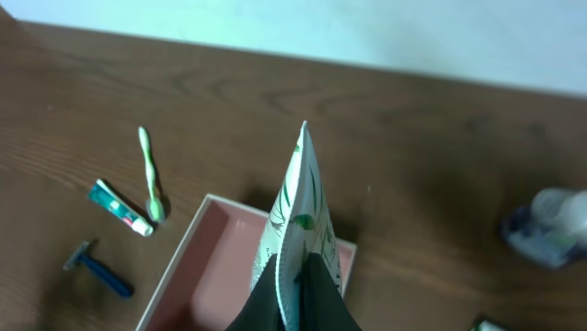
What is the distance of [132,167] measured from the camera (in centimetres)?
53.1

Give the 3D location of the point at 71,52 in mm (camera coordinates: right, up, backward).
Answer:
(-488, 249, -685)

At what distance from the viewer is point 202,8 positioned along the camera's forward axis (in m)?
0.551

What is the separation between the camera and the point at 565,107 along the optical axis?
481 mm

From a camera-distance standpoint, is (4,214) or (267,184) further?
(4,214)

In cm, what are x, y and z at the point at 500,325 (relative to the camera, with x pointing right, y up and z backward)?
(24.4, -18.9, -36.9)

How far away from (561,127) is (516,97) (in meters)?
0.075

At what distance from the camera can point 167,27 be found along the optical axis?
2.053 feet

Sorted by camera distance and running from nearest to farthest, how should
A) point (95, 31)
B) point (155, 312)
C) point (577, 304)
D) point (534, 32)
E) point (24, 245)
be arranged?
point (155, 312) < point (577, 304) < point (534, 32) < point (24, 245) < point (95, 31)

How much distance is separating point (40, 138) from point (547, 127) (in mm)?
867

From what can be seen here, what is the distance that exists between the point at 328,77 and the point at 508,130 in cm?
29.8

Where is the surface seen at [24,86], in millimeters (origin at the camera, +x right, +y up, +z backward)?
(-564, 166, -655)

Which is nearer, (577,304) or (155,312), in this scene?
(155,312)

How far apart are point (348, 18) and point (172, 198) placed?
39.1 centimetres

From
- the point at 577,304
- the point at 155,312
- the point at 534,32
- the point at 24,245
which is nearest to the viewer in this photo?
the point at 155,312

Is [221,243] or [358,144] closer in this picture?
[221,243]

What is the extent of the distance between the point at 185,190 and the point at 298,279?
17.72 inches

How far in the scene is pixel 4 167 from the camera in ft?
1.855

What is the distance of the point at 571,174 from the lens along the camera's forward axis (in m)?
0.436

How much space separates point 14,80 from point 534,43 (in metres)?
0.958

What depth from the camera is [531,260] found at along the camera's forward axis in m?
0.395

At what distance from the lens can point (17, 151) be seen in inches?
22.81

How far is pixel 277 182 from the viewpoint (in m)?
0.486
